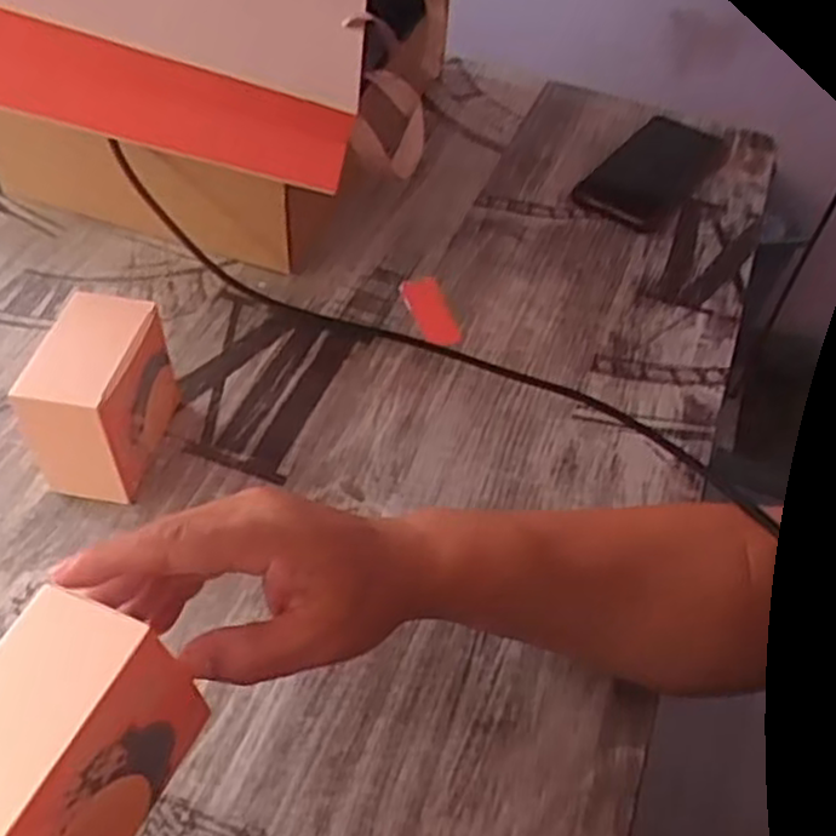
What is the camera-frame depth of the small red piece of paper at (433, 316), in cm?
66.1
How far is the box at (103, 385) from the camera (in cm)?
52.7
